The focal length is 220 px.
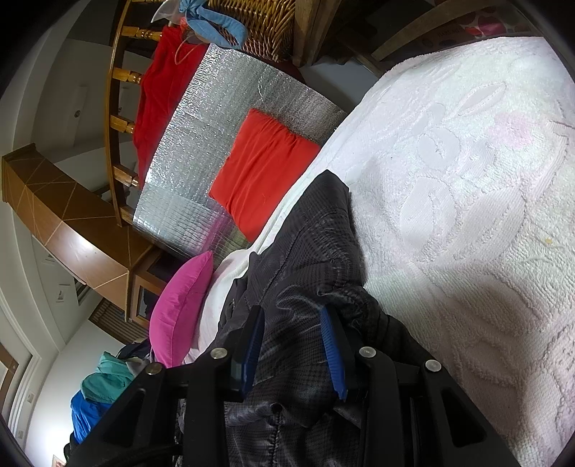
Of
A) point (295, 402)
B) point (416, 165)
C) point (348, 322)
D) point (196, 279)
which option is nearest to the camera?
point (295, 402)

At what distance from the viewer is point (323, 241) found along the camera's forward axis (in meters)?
0.163

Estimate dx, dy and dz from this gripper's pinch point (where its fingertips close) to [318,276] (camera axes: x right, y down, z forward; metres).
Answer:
(0.016, -0.021, 0.011)

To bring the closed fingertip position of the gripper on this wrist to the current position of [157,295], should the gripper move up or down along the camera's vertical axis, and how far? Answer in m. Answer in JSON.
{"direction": "down", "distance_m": 0.187}

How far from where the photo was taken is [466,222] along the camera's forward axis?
90 millimetres

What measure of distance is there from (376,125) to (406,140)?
92mm

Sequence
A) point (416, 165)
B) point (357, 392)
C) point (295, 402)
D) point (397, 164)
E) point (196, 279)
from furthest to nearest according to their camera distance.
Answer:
point (196, 279) → point (397, 164) → point (416, 165) → point (295, 402) → point (357, 392)

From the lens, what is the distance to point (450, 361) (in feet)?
0.228

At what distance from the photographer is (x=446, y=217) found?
10.5cm

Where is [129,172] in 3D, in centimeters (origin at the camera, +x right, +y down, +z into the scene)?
(-88.8, -43.7, 90.8)

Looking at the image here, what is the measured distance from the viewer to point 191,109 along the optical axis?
70.5 cm

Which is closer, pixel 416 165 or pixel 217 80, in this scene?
pixel 416 165

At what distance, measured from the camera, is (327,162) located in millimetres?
394

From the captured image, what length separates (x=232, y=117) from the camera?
74.8cm

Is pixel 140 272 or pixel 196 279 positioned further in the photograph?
pixel 140 272

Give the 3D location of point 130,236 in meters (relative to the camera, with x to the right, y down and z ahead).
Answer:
(-0.932, -0.091, 1.026)

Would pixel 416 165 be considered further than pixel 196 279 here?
No

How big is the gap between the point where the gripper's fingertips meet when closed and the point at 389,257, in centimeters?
7.5

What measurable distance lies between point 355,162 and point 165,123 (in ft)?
3.039

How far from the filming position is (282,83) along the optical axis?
25.91 inches

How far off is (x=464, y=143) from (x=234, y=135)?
87.7cm

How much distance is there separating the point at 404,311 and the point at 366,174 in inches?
6.16

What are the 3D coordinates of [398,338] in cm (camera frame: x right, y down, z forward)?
(5.6, 4.5, 9.8)

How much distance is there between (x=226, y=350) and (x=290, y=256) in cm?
13.2

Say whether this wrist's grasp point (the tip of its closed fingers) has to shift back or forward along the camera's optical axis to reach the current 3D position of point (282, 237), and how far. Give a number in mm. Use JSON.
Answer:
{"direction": "forward", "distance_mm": 101}

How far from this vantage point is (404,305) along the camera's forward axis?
0.112 metres

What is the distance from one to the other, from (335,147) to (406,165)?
281 mm
